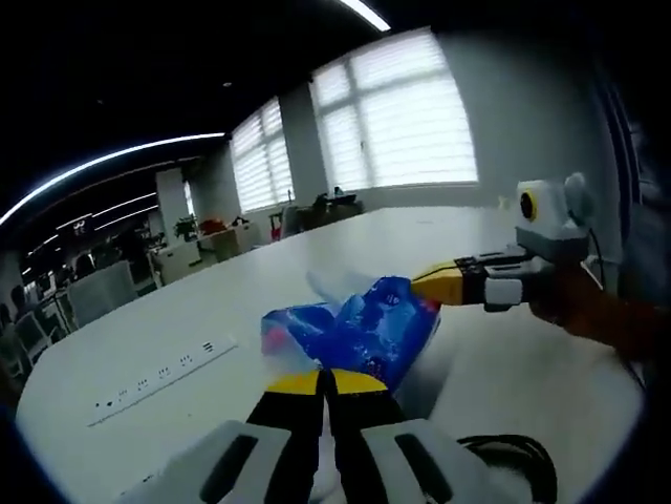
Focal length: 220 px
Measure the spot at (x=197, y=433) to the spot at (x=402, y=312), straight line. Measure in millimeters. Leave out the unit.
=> 232
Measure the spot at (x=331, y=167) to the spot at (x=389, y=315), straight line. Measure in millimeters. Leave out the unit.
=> 2799
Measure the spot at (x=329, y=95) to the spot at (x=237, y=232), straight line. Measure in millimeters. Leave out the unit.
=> 2295
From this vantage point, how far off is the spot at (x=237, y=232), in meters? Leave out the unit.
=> 2.969
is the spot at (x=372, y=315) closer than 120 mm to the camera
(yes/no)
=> No.
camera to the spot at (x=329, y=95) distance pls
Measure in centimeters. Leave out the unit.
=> 225.8
